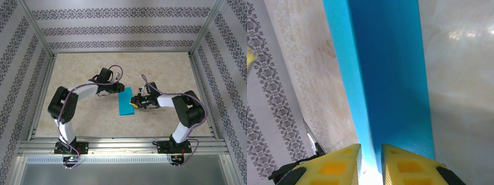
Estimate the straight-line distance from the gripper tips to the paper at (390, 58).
Around 5.7 centimeters.
